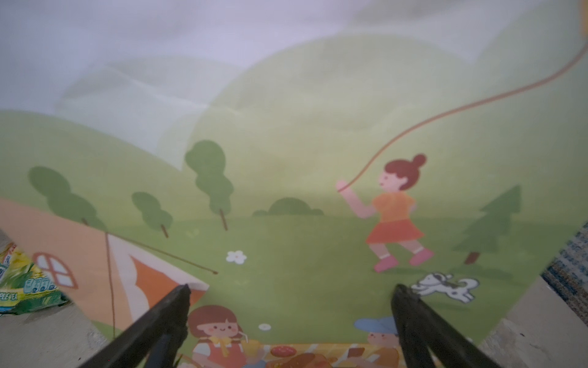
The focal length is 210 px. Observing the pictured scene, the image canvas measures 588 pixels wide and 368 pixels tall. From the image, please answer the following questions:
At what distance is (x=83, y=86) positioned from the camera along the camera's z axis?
0.06 metres

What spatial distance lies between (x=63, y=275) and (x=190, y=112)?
0.381ft

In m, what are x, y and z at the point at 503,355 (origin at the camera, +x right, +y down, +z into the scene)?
(0.179, 0.137, 0.174)

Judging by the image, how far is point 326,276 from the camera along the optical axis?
0.325ft

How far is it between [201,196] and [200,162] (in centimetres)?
1.4

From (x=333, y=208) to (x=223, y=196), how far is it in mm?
44

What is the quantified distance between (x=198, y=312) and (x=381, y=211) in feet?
0.35

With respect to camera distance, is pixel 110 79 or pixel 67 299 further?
pixel 67 299

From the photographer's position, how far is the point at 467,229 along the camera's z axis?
0.09 metres

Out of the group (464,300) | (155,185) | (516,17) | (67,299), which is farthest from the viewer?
(67,299)

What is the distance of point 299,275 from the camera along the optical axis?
100 mm

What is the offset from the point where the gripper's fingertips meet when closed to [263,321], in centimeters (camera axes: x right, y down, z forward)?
(-1.6, 2.2, 2.0)

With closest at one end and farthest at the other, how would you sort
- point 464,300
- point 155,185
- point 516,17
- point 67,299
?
point 516,17
point 155,185
point 464,300
point 67,299

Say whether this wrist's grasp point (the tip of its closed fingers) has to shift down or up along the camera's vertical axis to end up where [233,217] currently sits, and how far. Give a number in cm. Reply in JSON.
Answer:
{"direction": "up", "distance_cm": 3.7}

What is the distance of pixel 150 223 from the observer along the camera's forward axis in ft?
0.29

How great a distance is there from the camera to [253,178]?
0.08 meters

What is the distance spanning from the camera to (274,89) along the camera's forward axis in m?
0.06

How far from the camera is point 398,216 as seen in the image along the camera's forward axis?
8.3 cm

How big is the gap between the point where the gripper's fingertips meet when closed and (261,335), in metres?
0.04

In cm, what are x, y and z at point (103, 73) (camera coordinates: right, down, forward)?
(-5.5, -3.0, 6.1)

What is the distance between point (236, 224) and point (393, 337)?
109 millimetres

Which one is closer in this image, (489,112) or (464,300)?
(489,112)

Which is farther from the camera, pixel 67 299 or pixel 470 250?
pixel 67 299

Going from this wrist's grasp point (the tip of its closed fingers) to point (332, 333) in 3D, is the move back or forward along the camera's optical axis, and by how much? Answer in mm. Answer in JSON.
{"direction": "forward", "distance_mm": 23}

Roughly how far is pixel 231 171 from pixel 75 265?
10.0cm

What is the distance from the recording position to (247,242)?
3.62 inches

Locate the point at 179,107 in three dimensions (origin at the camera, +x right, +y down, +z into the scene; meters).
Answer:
(-0.035, -0.022, 0.064)
